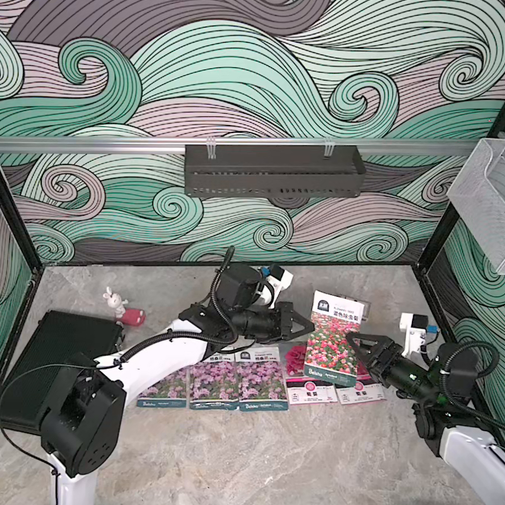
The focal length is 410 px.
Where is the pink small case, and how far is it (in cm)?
(131, 316), 110.2 cm
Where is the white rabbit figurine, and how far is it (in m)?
(115, 300), 1.047 m
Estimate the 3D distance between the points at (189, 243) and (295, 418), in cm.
58.3
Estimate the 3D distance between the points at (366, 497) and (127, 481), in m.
0.481
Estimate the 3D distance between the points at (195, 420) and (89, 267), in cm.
59.5
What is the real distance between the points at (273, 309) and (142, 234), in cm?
58.8
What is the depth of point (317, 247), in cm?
123.9
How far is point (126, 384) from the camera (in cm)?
50.6
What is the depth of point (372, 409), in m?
0.936
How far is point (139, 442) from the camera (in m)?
0.893
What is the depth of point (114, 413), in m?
0.485
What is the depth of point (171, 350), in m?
0.585
